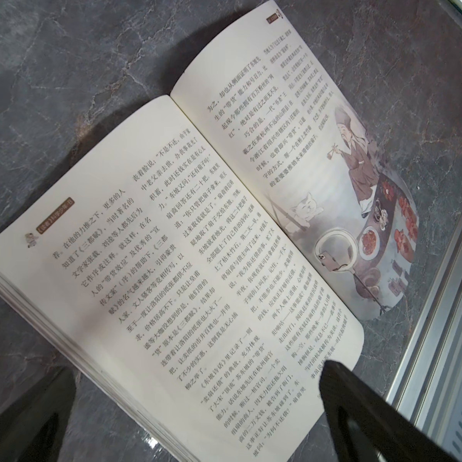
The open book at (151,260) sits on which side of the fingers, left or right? left
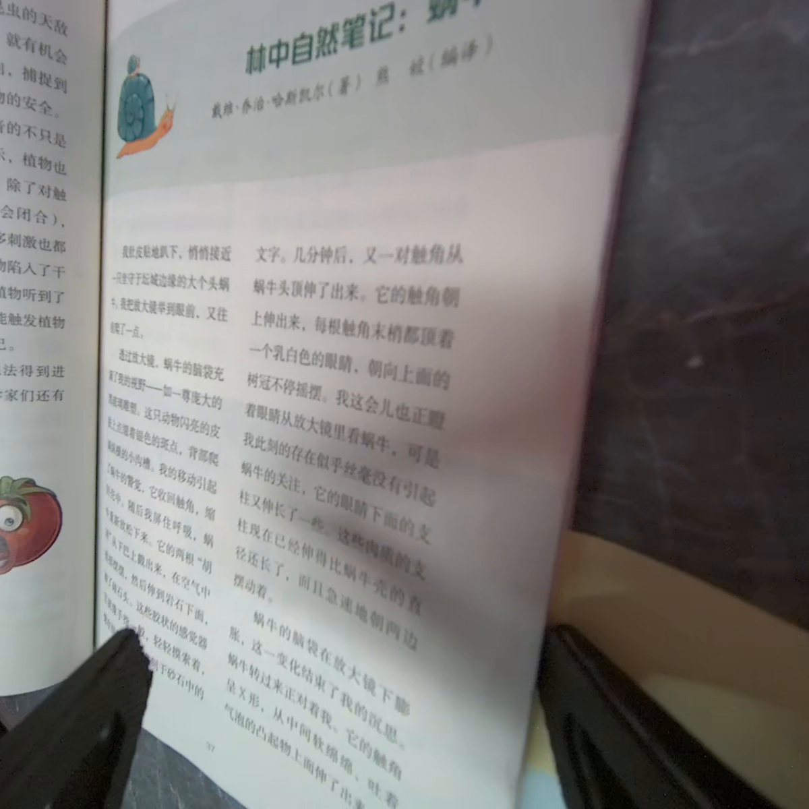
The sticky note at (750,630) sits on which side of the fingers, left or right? right
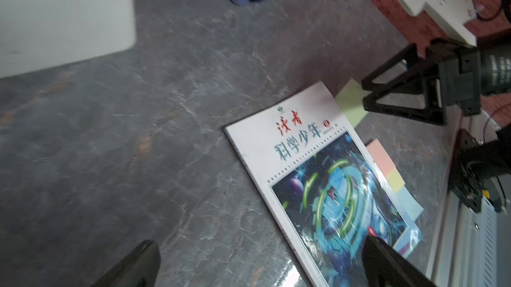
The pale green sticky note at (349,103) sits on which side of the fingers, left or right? right
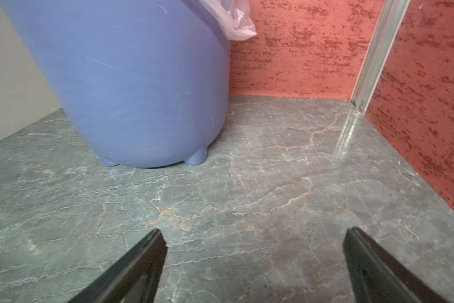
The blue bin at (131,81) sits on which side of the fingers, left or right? left
